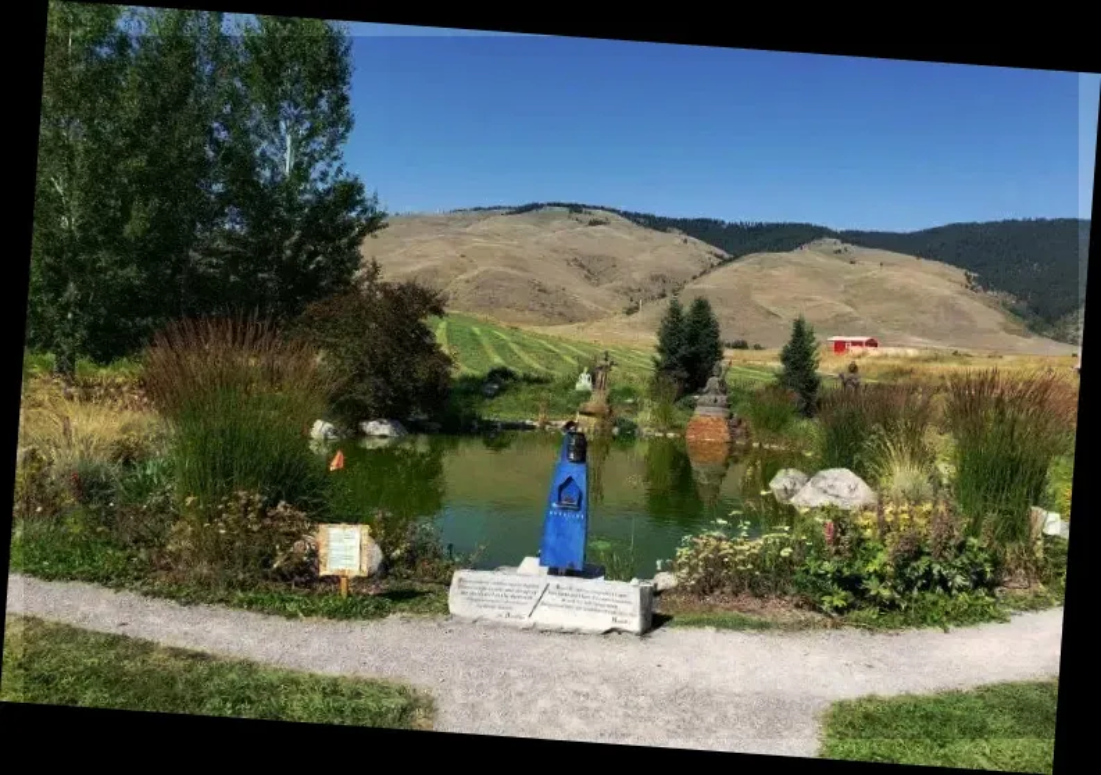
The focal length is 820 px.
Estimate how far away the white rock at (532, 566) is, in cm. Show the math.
Endpoints: (517, 567), (548, 569)
True span ≈ 20.0 cm
Span in pixels = √((548 - 517)² + (569 - 567)²) = 31 px
Distance from the camera = focal length · true span / span in pixels = 820 · 20.0 / 31 = 529.0 cm
